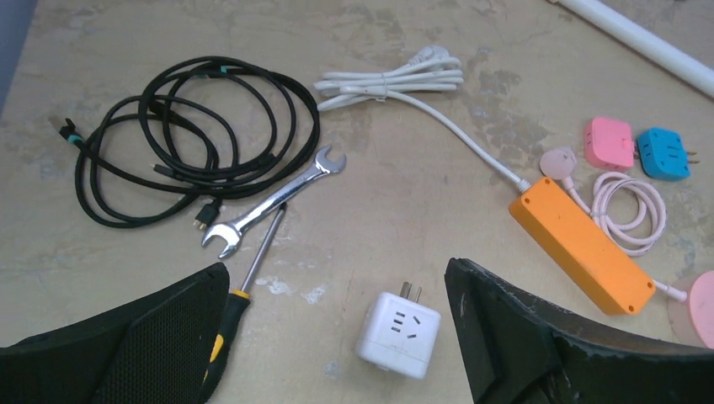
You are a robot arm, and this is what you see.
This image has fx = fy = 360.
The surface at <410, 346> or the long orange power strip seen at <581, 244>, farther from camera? Checking the surface at <410, 346> against the long orange power strip seen at <581, 244>, the farther from the camera turns out to be the long orange power strip seen at <581, 244>.
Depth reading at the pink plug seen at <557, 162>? The distance from the camera to the pink plug seen at <557, 162> is 43.1 centimeters.
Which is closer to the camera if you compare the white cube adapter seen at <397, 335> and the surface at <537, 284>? In the comparison between the white cube adapter seen at <397, 335> and the surface at <537, 284>, the closer to the camera is the white cube adapter seen at <397, 335>.
